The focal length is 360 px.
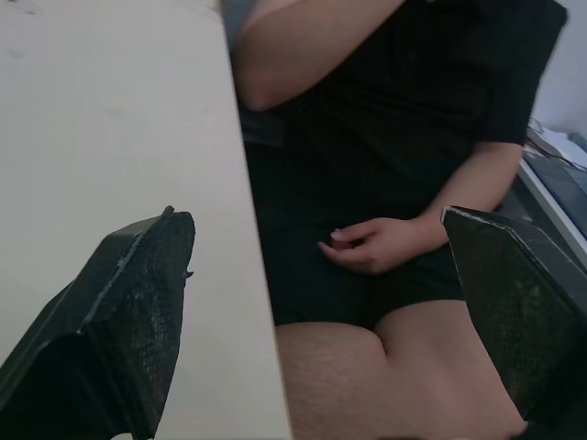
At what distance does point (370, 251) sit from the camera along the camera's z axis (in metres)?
0.519

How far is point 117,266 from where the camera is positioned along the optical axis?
63 mm

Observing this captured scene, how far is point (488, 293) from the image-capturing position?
80 mm

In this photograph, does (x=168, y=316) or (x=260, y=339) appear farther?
(x=260, y=339)

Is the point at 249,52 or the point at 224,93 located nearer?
the point at 224,93

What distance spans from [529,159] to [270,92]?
0.733 meters

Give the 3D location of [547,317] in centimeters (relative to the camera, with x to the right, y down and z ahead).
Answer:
(4.4, 1.7, 6.3)

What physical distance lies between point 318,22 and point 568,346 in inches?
16.77

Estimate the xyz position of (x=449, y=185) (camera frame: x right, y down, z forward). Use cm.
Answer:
(25.3, -5.8, 58.9)

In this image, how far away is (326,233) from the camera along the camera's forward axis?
57.5 cm

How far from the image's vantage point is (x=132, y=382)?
63 mm

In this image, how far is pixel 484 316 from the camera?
8.2 centimetres

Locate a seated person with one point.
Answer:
[394,110]

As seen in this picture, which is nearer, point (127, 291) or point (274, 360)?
point (127, 291)

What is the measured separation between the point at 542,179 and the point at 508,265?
914mm

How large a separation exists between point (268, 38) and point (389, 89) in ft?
0.708

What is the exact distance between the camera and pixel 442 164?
1.948 feet

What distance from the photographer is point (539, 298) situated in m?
0.064
